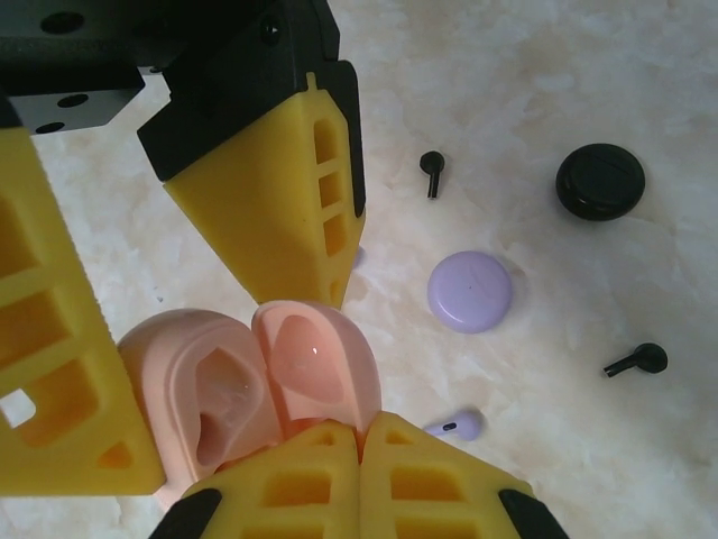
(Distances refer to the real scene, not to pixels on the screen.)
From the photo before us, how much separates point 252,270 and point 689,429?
0.819 feet

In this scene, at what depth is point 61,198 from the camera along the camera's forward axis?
34.8 cm

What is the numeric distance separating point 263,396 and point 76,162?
1.180 feet

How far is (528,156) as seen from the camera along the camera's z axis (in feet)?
0.961

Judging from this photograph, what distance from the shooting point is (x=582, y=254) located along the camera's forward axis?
0.269 meters

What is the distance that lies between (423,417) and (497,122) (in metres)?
0.202

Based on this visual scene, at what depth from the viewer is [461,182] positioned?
295 mm

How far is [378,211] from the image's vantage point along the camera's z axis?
299mm

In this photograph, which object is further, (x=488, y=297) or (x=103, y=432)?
(x=488, y=297)

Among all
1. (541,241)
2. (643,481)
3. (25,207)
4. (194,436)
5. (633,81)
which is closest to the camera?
(25,207)

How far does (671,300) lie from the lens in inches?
9.96

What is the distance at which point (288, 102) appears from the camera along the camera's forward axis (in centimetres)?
9.5

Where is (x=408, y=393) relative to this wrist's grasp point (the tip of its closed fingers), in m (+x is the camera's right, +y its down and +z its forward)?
(0.029, 0.036, 0.169)

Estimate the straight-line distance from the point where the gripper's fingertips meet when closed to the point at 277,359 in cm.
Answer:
2.5

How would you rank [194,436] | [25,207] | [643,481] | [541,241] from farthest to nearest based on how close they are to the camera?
[541,241], [643,481], [194,436], [25,207]

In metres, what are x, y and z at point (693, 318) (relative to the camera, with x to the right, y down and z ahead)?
(0.190, 0.025, 0.248)

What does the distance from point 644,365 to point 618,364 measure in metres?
0.013

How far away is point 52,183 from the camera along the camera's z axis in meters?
0.353

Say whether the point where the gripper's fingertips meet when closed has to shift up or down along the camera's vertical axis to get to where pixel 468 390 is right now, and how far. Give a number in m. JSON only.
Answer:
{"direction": "down", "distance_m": 0.032}

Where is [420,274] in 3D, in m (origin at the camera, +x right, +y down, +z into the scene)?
(0.039, 0.000, 0.282)

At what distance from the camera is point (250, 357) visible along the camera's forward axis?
3.45 inches

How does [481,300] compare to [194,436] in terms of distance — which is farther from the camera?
[481,300]

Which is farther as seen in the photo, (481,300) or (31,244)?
(481,300)

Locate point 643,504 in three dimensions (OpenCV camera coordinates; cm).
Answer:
(14.8, 12.0, 22.8)

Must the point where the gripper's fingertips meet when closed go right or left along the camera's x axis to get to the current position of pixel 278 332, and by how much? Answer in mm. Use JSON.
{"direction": "left", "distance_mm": 17}

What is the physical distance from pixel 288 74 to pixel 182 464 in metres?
0.078
